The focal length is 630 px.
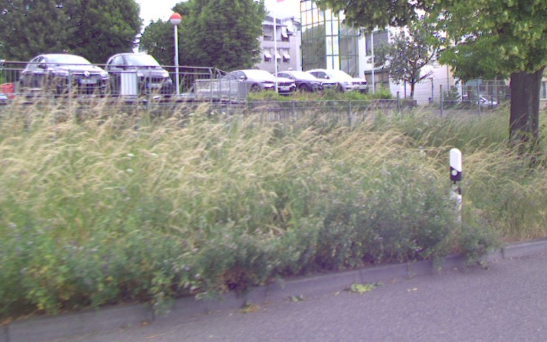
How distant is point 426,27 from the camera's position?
126 feet

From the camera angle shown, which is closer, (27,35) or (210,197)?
(210,197)

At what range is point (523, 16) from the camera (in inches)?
331

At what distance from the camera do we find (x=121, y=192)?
5.47 m

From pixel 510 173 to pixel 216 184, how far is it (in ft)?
15.4

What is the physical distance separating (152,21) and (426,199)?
60469 millimetres

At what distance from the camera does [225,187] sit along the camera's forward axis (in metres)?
5.50

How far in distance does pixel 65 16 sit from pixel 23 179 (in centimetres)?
5533

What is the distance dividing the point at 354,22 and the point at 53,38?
5074cm

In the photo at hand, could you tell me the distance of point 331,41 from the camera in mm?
64908

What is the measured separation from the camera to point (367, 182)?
620cm

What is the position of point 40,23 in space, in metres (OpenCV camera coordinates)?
(-20.21, -12.38, 54.25)

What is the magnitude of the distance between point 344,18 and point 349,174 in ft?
10.9

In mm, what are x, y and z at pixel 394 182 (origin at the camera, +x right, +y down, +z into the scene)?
(1322, 120, 6901)

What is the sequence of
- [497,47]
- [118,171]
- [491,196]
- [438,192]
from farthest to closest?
[497,47] > [491,196] > [438,192] > [118,171]

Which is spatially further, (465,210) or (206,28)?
(206,28)

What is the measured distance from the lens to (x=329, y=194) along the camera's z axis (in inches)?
254

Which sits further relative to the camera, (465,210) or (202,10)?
(202,10)

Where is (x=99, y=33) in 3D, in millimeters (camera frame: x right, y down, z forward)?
(-17035, -13056, 61400)

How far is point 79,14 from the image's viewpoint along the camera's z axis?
57.0 metres

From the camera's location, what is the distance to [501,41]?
8.77m

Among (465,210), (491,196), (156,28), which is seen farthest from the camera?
(156,28)

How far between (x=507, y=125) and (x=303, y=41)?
188 ft
